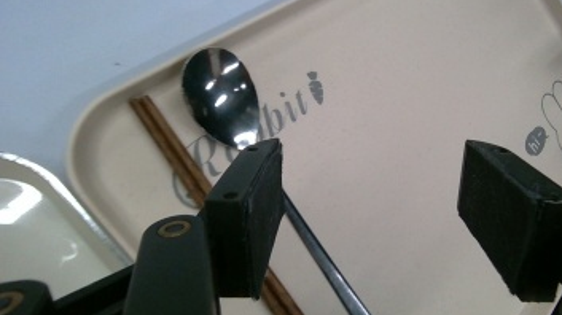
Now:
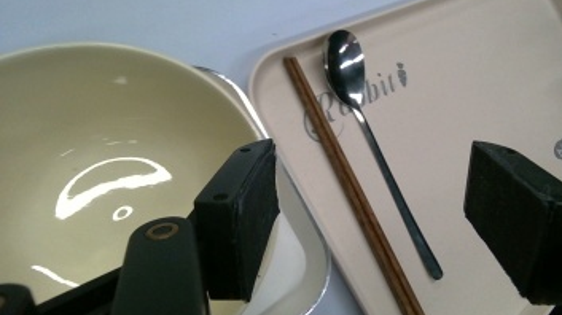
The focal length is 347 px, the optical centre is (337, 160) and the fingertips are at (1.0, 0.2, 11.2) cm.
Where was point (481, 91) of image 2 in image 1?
[430, 88]
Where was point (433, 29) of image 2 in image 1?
[357, 16]
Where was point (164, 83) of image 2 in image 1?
out of view
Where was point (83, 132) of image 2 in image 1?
out of view
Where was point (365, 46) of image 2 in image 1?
[254, 61]
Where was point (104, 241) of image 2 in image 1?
out of view
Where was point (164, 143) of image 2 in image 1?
out of view
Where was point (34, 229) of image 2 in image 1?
out of view
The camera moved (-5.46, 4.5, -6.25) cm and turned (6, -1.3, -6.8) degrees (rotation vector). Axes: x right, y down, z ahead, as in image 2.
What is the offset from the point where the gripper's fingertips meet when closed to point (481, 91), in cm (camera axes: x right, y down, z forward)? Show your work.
In image 1: (430, 88)
Lens distortion: small
Without the rotation = (430, 88) rotated by (-6, 1.3, 6.8) degrees = (443, 137)
Parallax in y = 137 - 91 = 46 px
Pixels from centre = 137 - 160 = -23 px
Depth = (focal length * move down - pixels from centre * move ahead) / parallax = (347 * 4.5 - (-23) * (-6.25)) / 46 = (1561.5 - 143.75) / 46 = 1417.75 / 46 = 30.8 cm
Right of the camera = (x - centre x) * depth / focal length = (481 - 337) * 30.8 / 347 = 12.8 cm
Down from the camera = (y - centre y) * depth / focal length = (91 - 160) * 30.8 / 347 = -6.1 cm
Offset = (right, down, depth) - fingertips = (12.8, -6.1, 30.8) - (1.0, 0.2, 11.2) = (11.8, -6.3, 19.6) cm
Would the fingertips close on that exact spot? no
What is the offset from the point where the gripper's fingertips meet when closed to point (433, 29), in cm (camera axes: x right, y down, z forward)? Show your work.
In image 1: (357, 16)
Lens distortion: small
Without the rotation = (357, 16) rotated by (-6, 1.3, 6.8) degrees = (378, 60)
Parallax in x = 378 - 433 = -55 px
Pixels from centre = 378 - 337 = 41 px
Depth = (focal length * move right - pixels from centre * move ahead) / parallax = (347 * (-5.46) - 41 * (-6.25)) / (-55) = (-1894.62 - (-256.25)) / (-55) = -1638.37 / (-55) = 29.8 cm
Right of the camera: about 8.4 cm
Down from the camera: about -11.4 cm
Offset = (right, down, depth) - fingertips = (8.4, -11.4, 29.8) - (1.0, 0.2, 11.2) = (7.4, -11.6, 18.6) cm
Would the fingertips close on that exact spot? no
